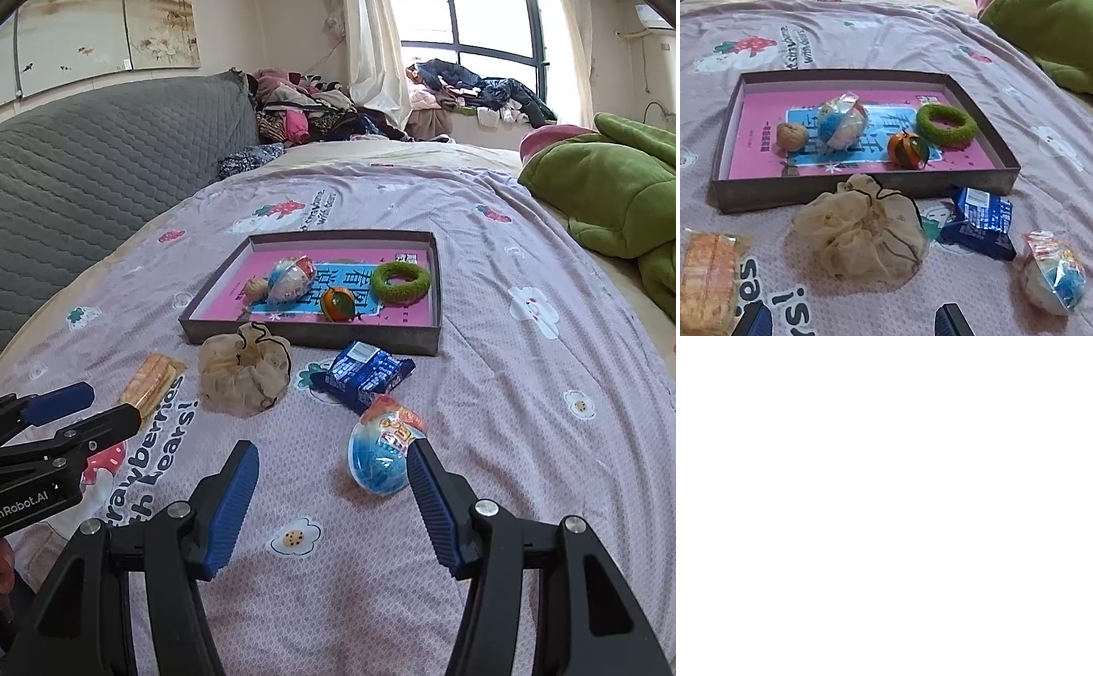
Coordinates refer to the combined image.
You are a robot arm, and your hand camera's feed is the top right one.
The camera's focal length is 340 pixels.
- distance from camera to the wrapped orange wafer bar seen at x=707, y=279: 194 millimetres
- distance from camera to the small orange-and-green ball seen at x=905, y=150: 333 millimetres
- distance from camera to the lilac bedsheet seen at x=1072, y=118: 518 millimetres
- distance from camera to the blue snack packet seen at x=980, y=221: 270 millimetres
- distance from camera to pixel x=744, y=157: 331 millimetres
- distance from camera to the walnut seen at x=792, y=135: 335 millimetres
